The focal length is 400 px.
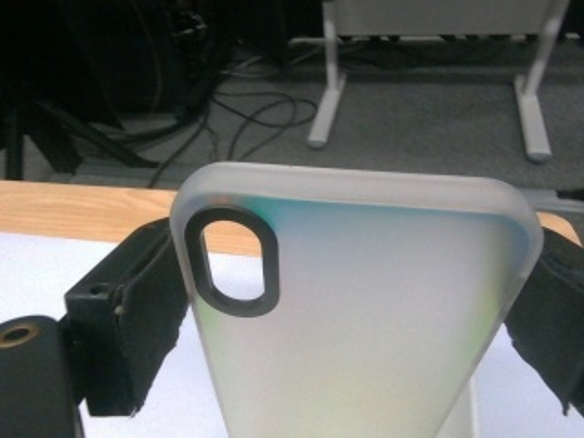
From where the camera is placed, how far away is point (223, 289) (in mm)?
347

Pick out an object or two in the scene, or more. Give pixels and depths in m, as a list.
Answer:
- frosted translucent phone case [369, 356]: 0.090 m

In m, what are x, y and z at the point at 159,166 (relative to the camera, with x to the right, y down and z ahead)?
(-0.501, -0.198, 1.511)

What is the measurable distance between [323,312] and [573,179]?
57.16 inches

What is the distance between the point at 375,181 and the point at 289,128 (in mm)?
1555

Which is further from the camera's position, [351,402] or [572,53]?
[572,53]

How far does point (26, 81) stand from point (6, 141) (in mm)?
217

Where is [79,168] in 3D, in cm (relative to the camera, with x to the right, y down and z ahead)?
(-83.2, -19.7, 156.1)

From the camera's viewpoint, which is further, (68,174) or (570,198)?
(68,174)

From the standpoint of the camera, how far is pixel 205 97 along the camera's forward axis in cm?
175.7

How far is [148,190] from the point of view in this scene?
1.574 ft

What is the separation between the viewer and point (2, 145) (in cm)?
143.3

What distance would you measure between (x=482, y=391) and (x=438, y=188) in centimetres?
26.3

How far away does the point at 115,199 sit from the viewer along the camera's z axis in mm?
476

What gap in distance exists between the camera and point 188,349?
1.033 ft

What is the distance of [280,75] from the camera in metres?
1.859

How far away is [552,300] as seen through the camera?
74mm

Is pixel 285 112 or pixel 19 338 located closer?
pixel 19 338
